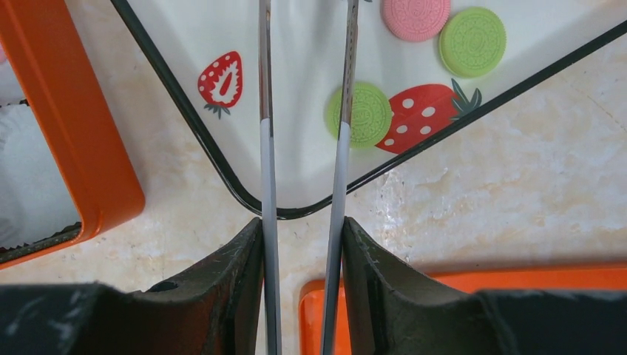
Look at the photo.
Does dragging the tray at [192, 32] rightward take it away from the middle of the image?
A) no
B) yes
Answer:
A)
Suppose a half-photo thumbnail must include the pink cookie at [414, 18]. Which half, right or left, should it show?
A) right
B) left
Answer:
A)
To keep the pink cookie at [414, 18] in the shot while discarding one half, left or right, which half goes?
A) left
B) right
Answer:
A)
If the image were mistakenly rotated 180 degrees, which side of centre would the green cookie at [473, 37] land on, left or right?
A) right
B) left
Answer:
B)
